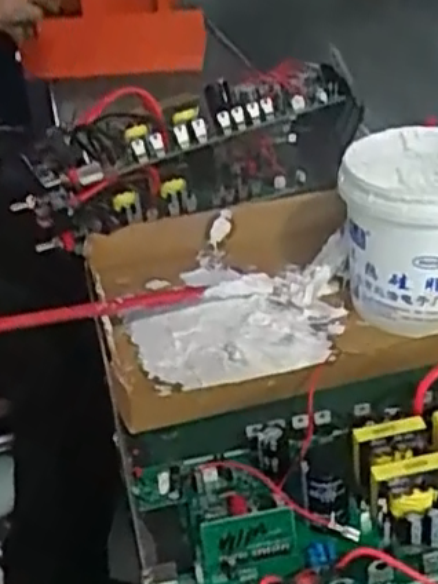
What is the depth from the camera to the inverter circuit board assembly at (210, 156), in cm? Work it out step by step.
Edges: (12, 202), (363, 111)
Actual size across the line of sight ≈ 34.8 cm
Size in the image = √((363 − 12)² + (202 − 111)²) = 363 px
Focal length ≈ 820 px
Distance = focal length × actual size ÷ size in the image = 820 × 34.8 ÷ 363 = 78.6 cm
